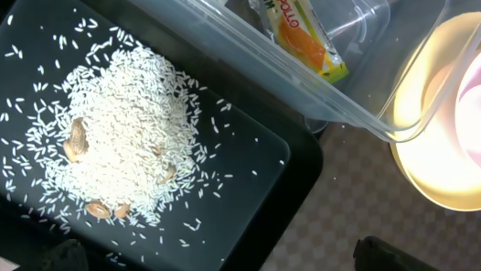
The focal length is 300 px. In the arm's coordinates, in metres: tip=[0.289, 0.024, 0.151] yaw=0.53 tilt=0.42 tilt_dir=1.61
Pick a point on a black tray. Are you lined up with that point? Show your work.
Black tray: at (251, 212)
Going straight down, the gripper lands at: (178, 173)
Gap right in the picture: about 0.065 m
Gap up in the picture: about -0.037 m
Picture right, in the arm's axes = (cos(yaw), sin(yaw)) = (cos(0.53), sin(0.53)) = (0.863, 0.506)
Picture up, in the arm's axes = (-sin(yaw), cos(yaw)) = (-0.506, 0.863)
Move = gap right * picture right + gap up * picture up = 0.065 * (0.863, 0.506) + (-0.037) * (-0.506, 0.863) = (0.075, 0.001) m
New position = tip + move = (0.289, 0.024) + (0.075, 0.001) = (0.364, 0.025) m
Distance to move = sqrt(0.075^2 + 0.001^2) = 0.075 m
Lined up (within 0.02 m)? 0.075 >= 0.02, so no
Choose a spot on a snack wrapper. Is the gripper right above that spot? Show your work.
Snack wrapper: at (296, 29)
Going straight down, the gripper lands at: (178, 173)
Gap right in the picture: about 0.093 m
Gap up in the picture: about 0.119 m
Picture right, in the arm's axes = (cos(yaw), sin(yaw)) = (cos(0.53), sin(0.53)) = (0.863, 0.506)
Picture up, in the arm's axes = (-sin(yaw), cos(yaw)) = (-0.506, 0.863)
Move = gap right * picture right + gap up * picture up = 0.093 * (0.863, 0.506) + 0.119 * (-0.506, 0.863) = (0.020, 0.150) m
New position = tip + move = (0.289, 0.024) + (0.020, 0.150) = (0.309, 0.174) m
Distance to move = sqrt(0.020^2 + 0.150^2) = 0.151 m
Lined up (within 0.02 m)? 0.151 >= 0.02, so no
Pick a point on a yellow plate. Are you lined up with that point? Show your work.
Yellow plate: at (434, 164)
Going straight down, the gripper lands at: (178, 173)
Gap right in the picture: about 0.251 m
Gap up in the picture: about 0.006 m
Picture right, in the arm's axes = (cos(yaw), sin(yaw)) = (cos(0.53), sin(0.53)) = (0.863, 0.506)
Picture up, in the arm's axes = (-sin(yaw), cos(yaw)) = (-0.506, 0.863)
Move = gap right * picture right + gap up * picture up = 0.251 * (0.863, 0.506) + 0.006 * (-0.506, 0.863) = (0.214, 0.132) m
New position = tip + move = (0.289, 0.024) + (0.214, 0.132) = (0.503, 0.156) m
Distance to move = sqrt(0.214^2 + 0.132^2) = 0.251 m
Lined up (within 0.02 m)? 0.251 >= 0.02, so no
